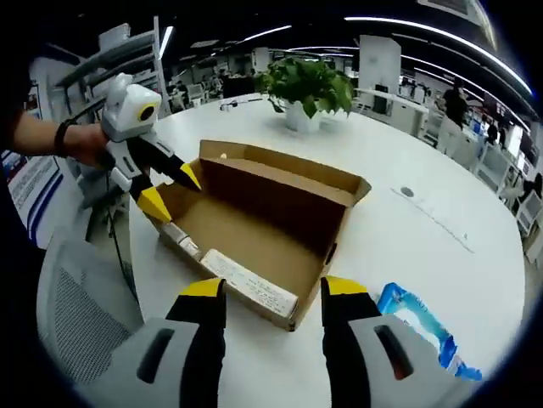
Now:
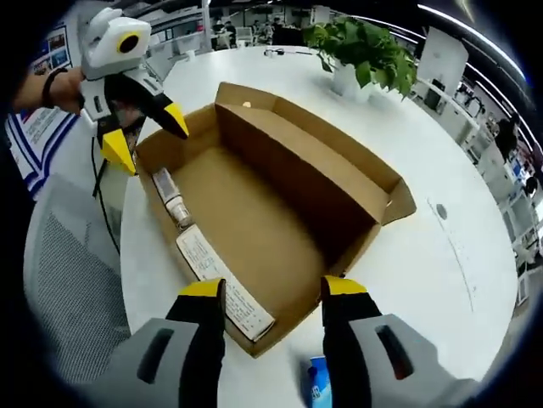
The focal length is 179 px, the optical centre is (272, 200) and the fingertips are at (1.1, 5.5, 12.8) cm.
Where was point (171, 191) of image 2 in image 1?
[180, 234]
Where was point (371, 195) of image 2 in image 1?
[338, 194]
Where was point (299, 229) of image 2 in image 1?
[290, 241]
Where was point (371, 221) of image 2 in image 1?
[342, 208]
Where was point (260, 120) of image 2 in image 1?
[240, 165]
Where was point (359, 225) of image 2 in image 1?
[334, 216]
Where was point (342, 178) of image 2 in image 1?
[314, 189]
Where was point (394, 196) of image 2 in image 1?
[358, 192]
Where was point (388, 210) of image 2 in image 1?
[354, 200]
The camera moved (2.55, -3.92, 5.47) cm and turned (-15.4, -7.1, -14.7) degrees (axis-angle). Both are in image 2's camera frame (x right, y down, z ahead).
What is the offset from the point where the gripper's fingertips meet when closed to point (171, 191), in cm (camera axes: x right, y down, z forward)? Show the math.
Match in image 1: (180, 234)
Lens distortion: significant, but it mostly cancels in the depth
Corrected for the turn = (180, 234) rotated by (15.4, 7.1, 14.7) degrees = (207, 165)
Parallax in x = 207 - 171 = 36 px
Pixels from centre = 207 - 272 = -65 px
Depth = (focal length * move right - pixels from centre * move ahead) / parallax = (179 * 2.55 - (-65) * 5.47) / 36 = (456.45 - (-355.55)) / 36 = 812 / 36 = 22.6 cm
Right of the camera ~ -14.3 cm
Down from the camera ~ -1.3 cm
Offset = (right, down, depth) - fingertips = (-14.3, -1.3, 22.6) - (1.1, 5.5, 12.8) = (-15.4, -6.8, 9.8) cm
Would closing now pinch that exact spot? no
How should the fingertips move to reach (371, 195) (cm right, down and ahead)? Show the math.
Match in image 1: (338, 194)
Lens distortion: too large to triangulate
Depth by eye ~ 19.5 cm
Right of the camera ~ 12.1 cm
Down from the camera ~ -0.7 cm
Offset = (right, down, depth) - fingertips = (12.1, -0.7, 19.5) - (1.1, 5.5, 12.8) = (11.0, -6.2, 6.7) cm
Would closing now pinch that exact spot? no
